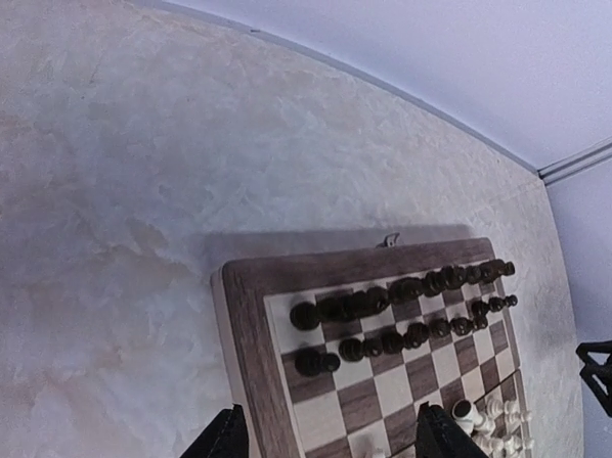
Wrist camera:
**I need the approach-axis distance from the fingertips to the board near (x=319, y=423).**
6.5 centimetres.

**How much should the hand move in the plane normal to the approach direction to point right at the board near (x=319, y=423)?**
0.5 centimetres left, then 8.9 centimetres down.

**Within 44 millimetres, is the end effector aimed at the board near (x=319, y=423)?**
No.

